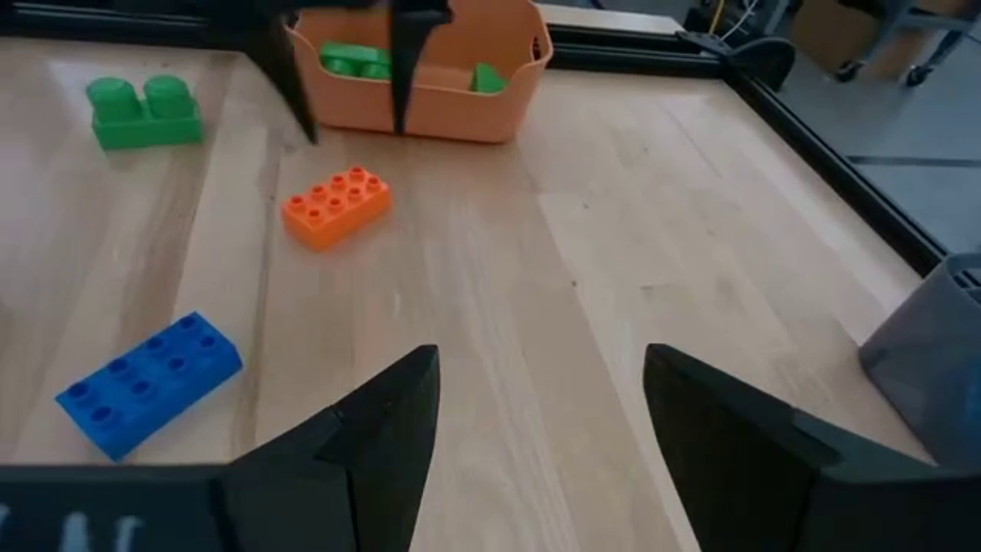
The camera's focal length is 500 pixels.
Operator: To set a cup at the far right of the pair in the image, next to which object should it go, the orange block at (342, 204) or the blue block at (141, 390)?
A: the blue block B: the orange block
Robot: B: the orange block
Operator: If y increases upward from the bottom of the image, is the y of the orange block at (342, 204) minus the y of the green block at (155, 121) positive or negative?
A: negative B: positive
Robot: A: negative
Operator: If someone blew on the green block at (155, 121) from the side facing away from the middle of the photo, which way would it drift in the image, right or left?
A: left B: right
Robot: B: right
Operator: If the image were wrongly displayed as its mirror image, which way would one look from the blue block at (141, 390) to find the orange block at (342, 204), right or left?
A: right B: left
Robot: B: left
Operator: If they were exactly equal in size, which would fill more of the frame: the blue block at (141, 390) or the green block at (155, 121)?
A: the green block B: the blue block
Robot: B: the blue block
